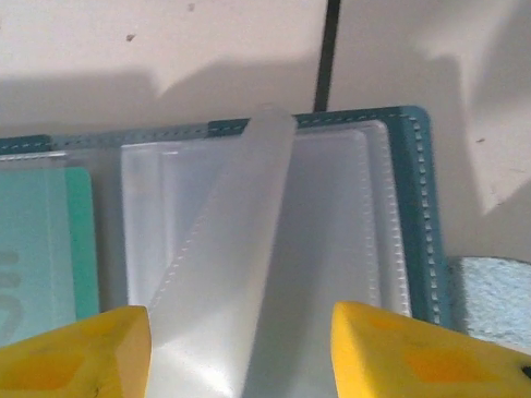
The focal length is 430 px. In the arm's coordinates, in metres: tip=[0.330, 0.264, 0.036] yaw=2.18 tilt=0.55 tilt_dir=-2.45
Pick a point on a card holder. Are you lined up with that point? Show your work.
Card holder: pixel (418, 197)
Where the gripper would land: (242, 307)
Offset right in the picture ≈ 0.047 m
Offset up in the picture ≈ 0.028 m
Picture right, in the arm's axes = (cos(yaw), sin(yaw)) = (cos(2.18), sin(2.18)) = (-0.572, 0.820)
Picture up, in the arm's axes = (-sin(yaw), cos(yaw)) = (-0.820, -0.572)
Move = offset right × picture right + offset up × picture up = 0.047 × (-0.572, 0.820) + 0.028 × (-0.820, -0.572) = (-0.050, 0.023) m
Goal = tip + move = (0.330, 0.264) + (-0.050, 0.023) = (0.280, 0.287) m
Length of the move = √((-0.050)² + 0.023²) = 0.055 m
Lined up (within 0.02 m)? 0.055 ≥ 0.02, so no
